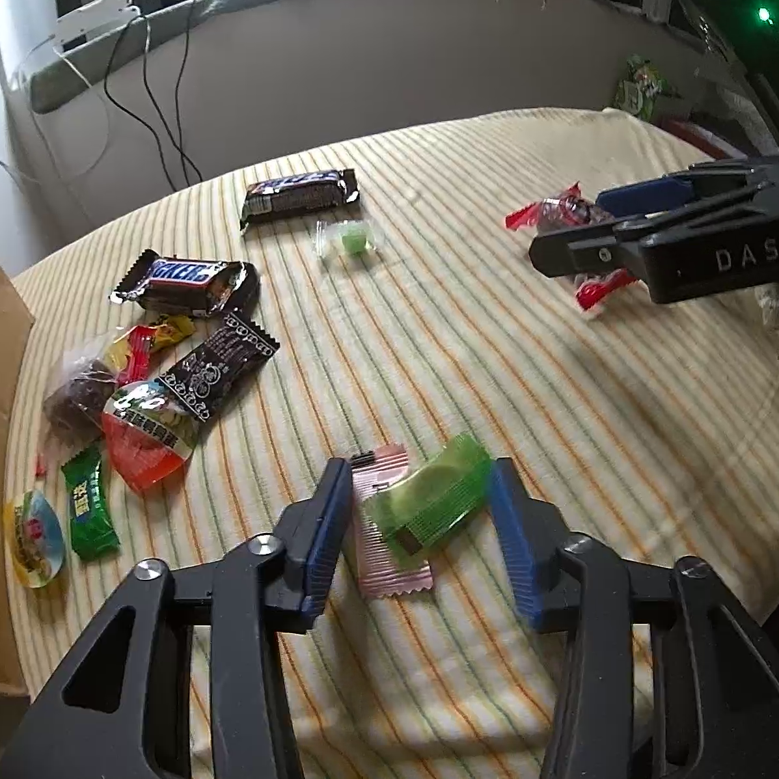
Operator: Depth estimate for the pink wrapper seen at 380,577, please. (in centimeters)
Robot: 10.5 cm
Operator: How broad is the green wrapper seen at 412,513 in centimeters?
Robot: 2.1 cm
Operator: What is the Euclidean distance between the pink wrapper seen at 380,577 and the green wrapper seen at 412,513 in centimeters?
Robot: 2.2 cm
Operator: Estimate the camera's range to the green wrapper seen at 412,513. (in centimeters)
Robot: 11.4 cm
